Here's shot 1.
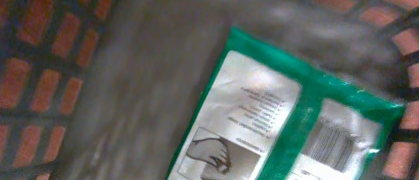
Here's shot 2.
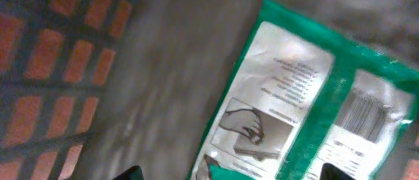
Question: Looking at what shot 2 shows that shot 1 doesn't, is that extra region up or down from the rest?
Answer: down

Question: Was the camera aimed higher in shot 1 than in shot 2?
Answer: yes

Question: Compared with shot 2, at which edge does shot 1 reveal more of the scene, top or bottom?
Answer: top

